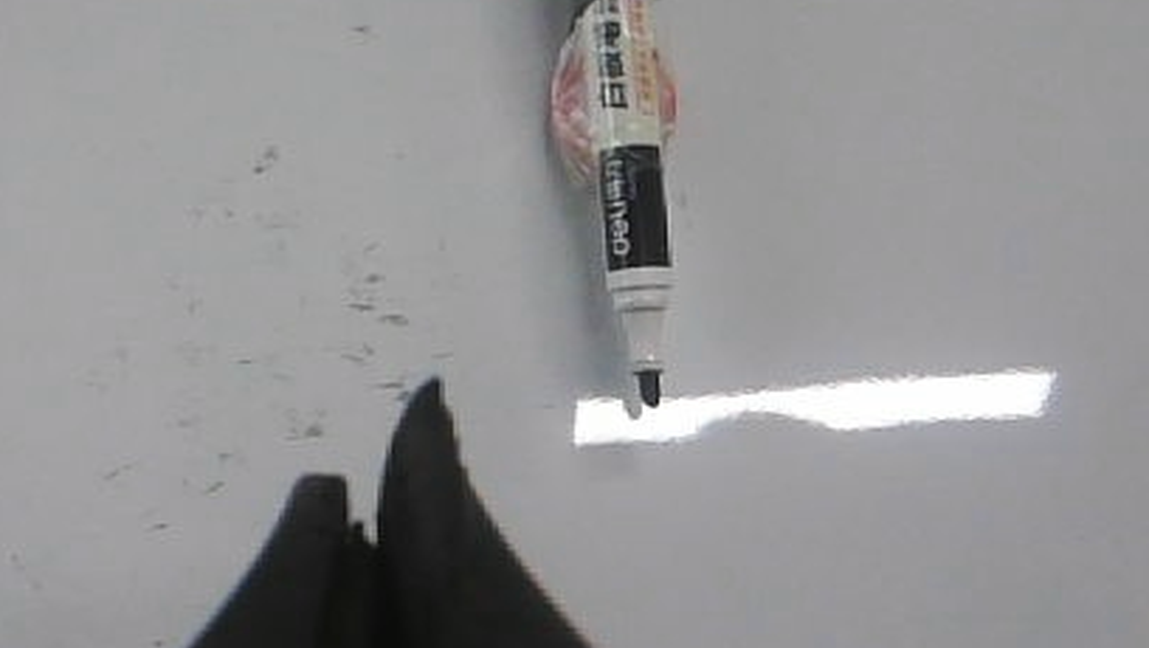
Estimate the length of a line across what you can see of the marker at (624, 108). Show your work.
Real size: about 1.6 cm
Edges: (587, 112), (660, 105)
Apparent size = sqrt((660 - 587)^2 + (112 - 105)^2) = 73 px
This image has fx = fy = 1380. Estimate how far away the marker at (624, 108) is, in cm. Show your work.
Distance from the camera = focal length * real size / apparent size = 1380 * 1.6 / 73 = 30.2 cm
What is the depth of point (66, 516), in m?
0.328
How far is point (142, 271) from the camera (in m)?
0.337
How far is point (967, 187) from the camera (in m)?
0.328
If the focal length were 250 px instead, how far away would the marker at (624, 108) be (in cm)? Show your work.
Distance from the camera = focal length * real size / apparent size = 250 * 1.6 / 73 = 5.5 cm
